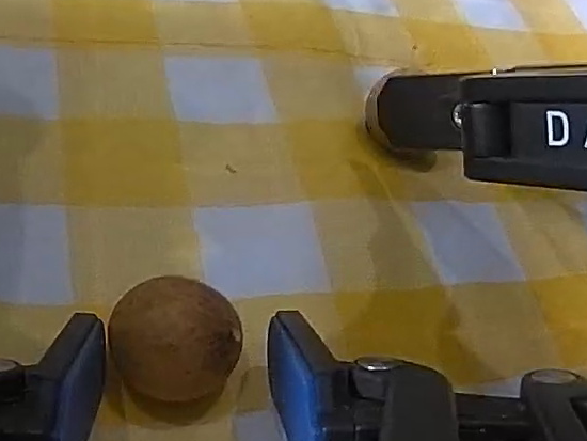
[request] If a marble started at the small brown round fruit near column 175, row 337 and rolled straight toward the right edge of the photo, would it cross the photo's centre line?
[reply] yes
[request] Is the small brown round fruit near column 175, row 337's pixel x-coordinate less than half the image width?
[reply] yes
